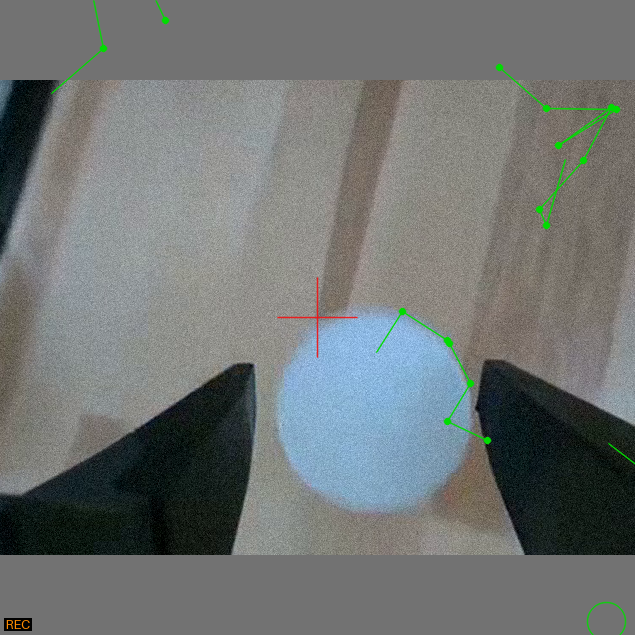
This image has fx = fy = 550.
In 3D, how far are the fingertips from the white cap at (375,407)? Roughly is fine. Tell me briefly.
The white cap at (375,407) is 8 mm away.

